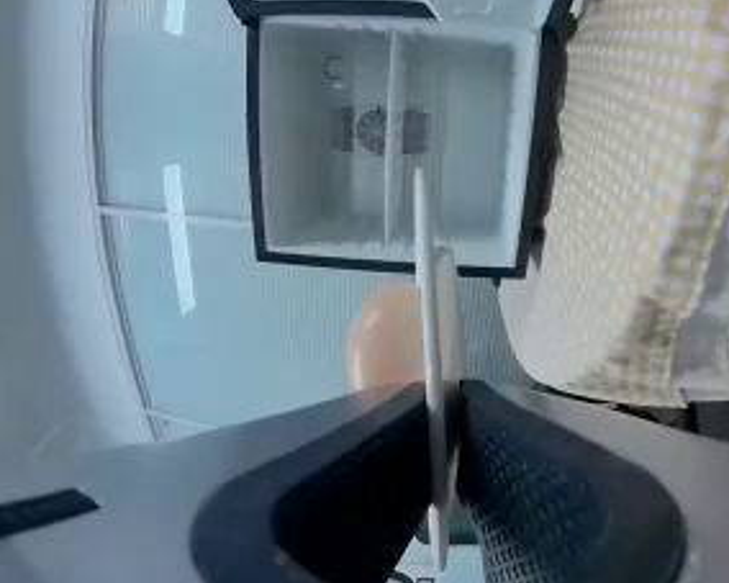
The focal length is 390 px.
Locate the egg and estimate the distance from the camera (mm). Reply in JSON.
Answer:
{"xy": [378, 337], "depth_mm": 144}

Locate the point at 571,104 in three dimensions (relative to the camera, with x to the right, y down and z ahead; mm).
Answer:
(276, -247, 431)

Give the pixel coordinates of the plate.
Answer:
[427,283]

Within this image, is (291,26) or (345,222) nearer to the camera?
(291,26)

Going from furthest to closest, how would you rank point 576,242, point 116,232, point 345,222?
point 116,232
point 345,222
point 576,242

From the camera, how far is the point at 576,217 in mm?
434

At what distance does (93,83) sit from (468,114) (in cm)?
161.1

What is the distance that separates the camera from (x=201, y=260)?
5.295ft

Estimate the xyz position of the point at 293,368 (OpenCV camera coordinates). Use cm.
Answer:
(-30.9, 33.8, 176.1)

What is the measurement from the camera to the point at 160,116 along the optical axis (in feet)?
4.54

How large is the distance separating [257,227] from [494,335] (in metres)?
1.13

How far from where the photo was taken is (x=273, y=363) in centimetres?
176.9

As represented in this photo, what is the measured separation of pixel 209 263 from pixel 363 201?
1033mm

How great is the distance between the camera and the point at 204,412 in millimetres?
2007

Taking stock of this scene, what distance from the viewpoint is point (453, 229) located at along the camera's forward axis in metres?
0.72

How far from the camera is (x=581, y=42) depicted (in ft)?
1.24

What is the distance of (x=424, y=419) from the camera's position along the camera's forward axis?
10.6 centimetres

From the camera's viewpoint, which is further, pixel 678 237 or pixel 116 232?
pixel 116 232

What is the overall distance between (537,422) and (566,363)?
0.45 meters
